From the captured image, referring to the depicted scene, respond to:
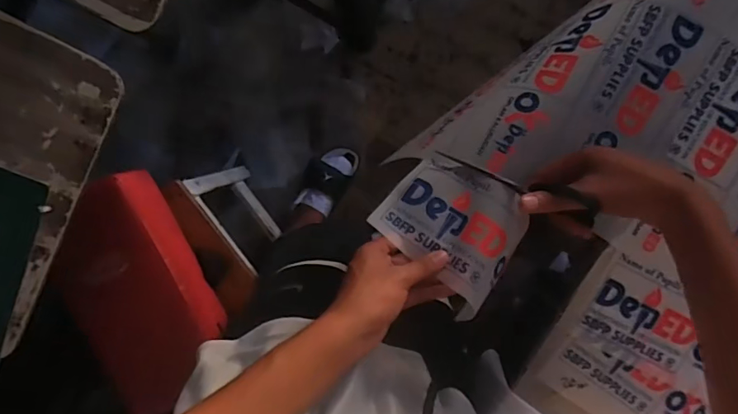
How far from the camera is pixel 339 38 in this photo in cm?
127.2

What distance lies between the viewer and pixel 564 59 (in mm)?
515

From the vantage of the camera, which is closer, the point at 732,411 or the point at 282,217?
the point at 732,411

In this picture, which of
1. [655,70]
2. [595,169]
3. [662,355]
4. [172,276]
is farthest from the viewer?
[172,276]

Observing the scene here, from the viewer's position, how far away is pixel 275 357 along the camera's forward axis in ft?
1.26

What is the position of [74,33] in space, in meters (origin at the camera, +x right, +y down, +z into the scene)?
(-0.731, -0.431, 1.195)

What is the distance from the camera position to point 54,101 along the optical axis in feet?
1.84

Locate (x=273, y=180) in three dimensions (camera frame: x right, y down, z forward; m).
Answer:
(-0.272, -0.077, 1.375)

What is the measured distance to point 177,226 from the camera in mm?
870

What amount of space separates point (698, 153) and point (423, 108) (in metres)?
0.85

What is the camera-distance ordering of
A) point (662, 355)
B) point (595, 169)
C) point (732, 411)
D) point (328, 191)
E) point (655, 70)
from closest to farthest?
point (732, 411) → point (595, 169) → point (655, 70) → point (662, 355) → point (328, 191)

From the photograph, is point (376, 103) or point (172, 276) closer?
point (172, 276)

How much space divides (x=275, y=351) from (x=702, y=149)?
0.49 meters

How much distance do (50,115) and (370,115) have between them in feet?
2.79

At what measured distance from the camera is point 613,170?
1.426ft

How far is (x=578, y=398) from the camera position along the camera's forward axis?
1.882ft

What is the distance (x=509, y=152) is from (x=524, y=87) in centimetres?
7.7

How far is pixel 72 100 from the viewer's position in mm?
564

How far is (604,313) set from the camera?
55.5 cm

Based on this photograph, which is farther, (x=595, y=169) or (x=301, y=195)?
(x=301, y=195)

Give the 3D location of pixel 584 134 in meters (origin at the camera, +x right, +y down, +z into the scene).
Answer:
(0.228, -0.078, 0.511)

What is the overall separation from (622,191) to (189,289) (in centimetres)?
67.9

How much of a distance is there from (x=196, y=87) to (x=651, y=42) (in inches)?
45.32
